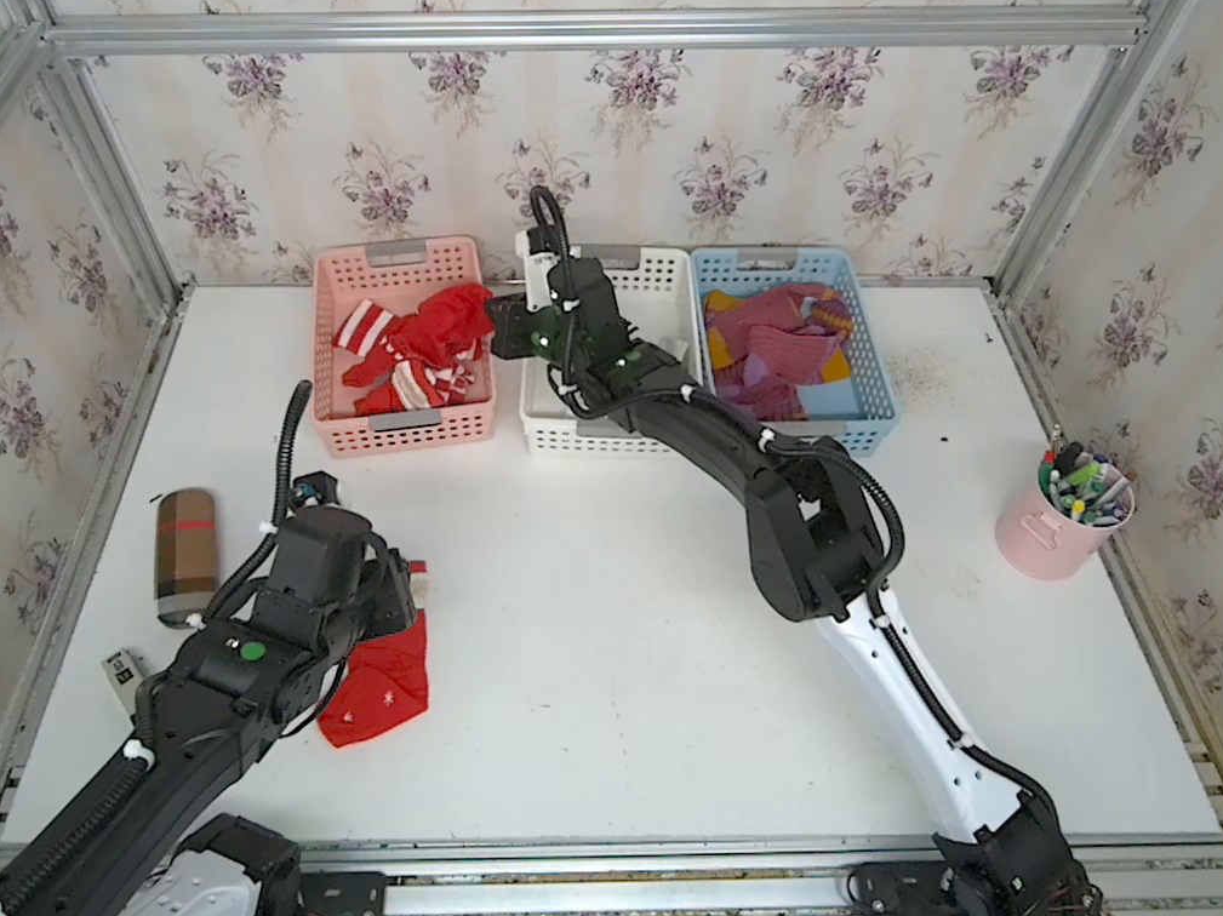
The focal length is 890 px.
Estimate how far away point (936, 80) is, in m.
1.055
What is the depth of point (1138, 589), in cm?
98.8
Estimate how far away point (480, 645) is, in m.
0.897
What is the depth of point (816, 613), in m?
0.691
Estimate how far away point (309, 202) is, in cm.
114.9
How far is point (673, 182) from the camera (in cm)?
115.5
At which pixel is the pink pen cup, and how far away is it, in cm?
(1051, 526), 88.0 cm
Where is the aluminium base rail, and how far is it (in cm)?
(550, 904), 75.8 cm
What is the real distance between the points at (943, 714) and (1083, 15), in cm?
75.9
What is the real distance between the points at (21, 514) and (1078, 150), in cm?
128.3
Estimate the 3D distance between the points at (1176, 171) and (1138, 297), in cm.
14.3
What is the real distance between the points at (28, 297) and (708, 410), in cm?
74.1
